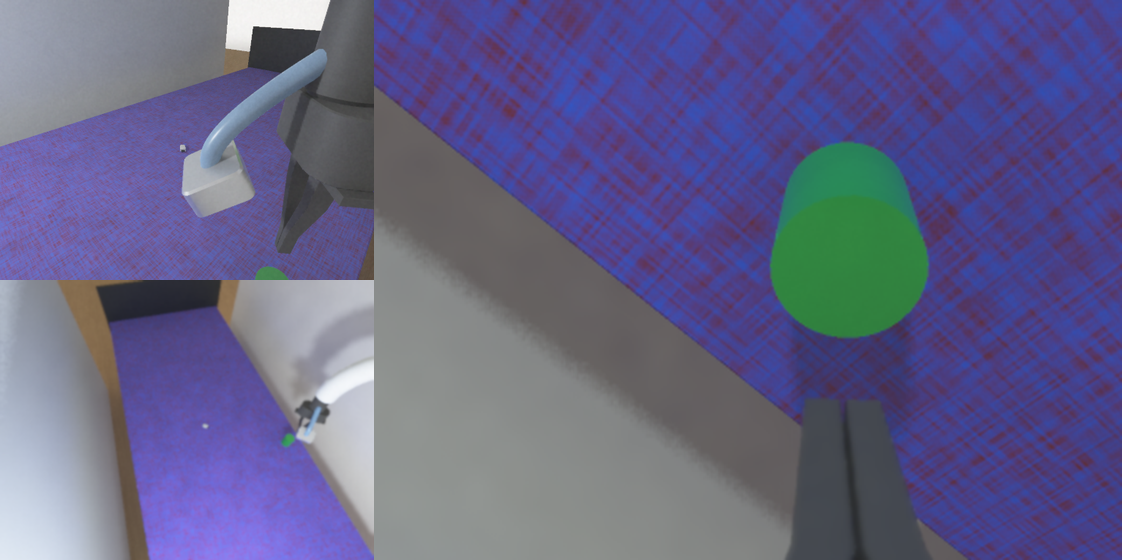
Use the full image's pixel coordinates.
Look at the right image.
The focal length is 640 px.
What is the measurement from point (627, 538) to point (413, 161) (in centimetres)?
26.4

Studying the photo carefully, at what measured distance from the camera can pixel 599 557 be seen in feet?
1.00

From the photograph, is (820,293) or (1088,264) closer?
(820,293)

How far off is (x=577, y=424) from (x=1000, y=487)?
0.736ft

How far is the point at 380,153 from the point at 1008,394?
37.3 centimetres

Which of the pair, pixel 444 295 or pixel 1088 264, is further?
pixel 444 295

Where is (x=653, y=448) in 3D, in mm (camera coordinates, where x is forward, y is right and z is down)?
(382, -55, 100)

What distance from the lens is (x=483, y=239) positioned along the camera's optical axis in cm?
40.5

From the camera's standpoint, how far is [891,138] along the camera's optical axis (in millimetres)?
177

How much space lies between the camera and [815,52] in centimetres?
17.0

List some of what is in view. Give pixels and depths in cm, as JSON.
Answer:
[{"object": "cylinder", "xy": [847, 244], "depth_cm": 14.4}]

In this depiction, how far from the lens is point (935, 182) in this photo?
18.1 cm

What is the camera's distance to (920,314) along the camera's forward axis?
0.20 meters

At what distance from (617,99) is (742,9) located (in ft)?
0.14

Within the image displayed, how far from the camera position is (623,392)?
1.303 ft

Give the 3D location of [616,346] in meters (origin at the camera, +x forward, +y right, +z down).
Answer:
(0.422, -0.085, 0.044)

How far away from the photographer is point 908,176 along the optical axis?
7.14 inches
